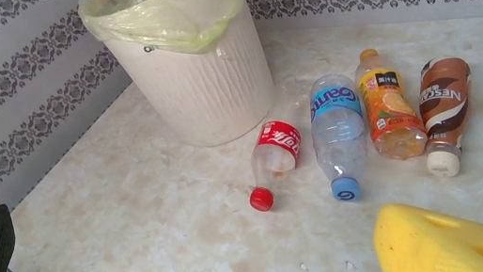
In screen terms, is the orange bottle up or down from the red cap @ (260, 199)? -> up
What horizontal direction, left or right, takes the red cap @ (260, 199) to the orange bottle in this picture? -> right
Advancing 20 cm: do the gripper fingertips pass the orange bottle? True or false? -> False.
